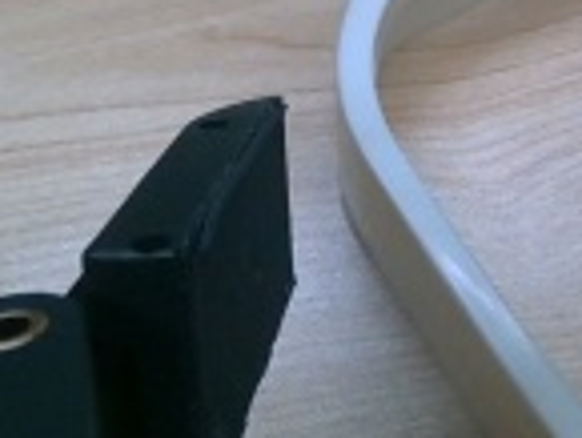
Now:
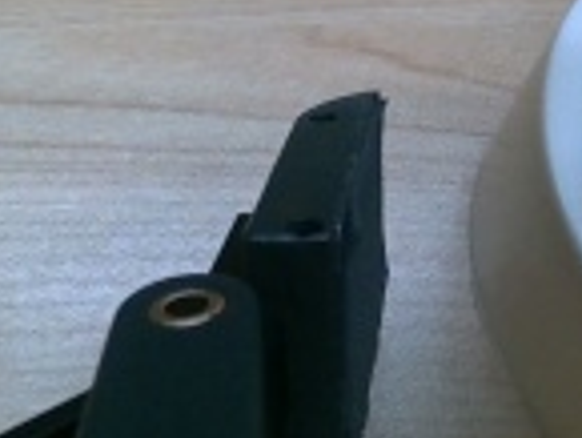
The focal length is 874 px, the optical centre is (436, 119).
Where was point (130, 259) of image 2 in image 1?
[87, 219]
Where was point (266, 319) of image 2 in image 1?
on the gripper
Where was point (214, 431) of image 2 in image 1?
on the gripper
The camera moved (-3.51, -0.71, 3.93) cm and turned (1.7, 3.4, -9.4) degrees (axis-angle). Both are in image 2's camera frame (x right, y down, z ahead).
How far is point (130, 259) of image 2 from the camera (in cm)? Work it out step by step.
Match in image 1: (87, 219)
Lens distortion: small
With the camera's turn undone = (87, 219) rotated by (-1.7, -3.4, 9.4) degrees = (10, 184)
Disparity in x = 10 - 130 = -120 px
Pixels from centre = 10 - 436 = -426 px
Depth = (focal length * move right - pixels from centre * move ahead) / disparity = (874 * (-3.51) - (-426) * 3.93) / (-120) = (-3067.74 - (-1674.18)) / (-120) = -1393.56 / (-120) = 11.6 cm
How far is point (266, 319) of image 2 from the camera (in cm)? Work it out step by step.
Match in image 1: it moves with the camera, so can't triangulate
Estimated depth ≈ 7.2 cm
